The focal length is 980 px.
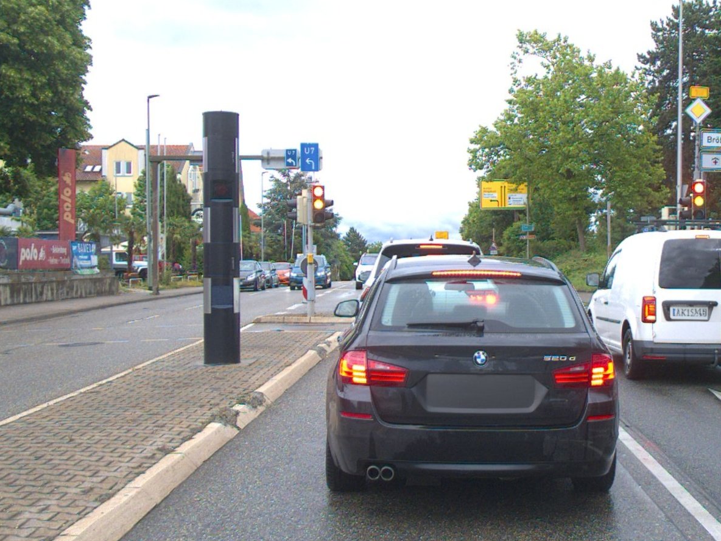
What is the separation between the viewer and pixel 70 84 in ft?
129

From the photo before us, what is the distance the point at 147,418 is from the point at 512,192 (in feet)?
206

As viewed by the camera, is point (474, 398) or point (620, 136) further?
point (620, 136)

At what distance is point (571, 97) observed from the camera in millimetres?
52680

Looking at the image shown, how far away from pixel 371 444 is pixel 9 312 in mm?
25078

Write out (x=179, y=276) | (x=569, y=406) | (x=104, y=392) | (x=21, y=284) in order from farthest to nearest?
1. (x=179, y=276)
2. (x=21, y=284)
3. (x=104, y=392)
4. (x=569, y=406)

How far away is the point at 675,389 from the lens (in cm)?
1100

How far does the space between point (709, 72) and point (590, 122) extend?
14.9 metres

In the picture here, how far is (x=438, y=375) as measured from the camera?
538 centimetres

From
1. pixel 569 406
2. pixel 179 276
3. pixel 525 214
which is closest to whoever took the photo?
pixel 569 406

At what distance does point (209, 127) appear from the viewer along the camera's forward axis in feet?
41.2

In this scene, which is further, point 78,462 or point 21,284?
point 21,284

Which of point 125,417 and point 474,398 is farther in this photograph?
point 125,417

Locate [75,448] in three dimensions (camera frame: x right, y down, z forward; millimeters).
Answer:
(-1995, 1190, 7196)

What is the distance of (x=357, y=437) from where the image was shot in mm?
5449

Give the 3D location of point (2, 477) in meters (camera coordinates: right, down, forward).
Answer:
(-2.18, 1.21, 6.31)

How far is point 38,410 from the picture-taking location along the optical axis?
9.07m

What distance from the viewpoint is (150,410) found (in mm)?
8820

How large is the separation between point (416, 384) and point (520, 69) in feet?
169

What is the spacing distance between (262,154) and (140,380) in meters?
31.7

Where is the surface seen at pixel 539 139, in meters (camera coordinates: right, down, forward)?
(10.35, -7.21, 56.11)

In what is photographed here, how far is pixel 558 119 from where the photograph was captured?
52.3 meters

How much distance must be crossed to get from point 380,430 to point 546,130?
50.4 metres
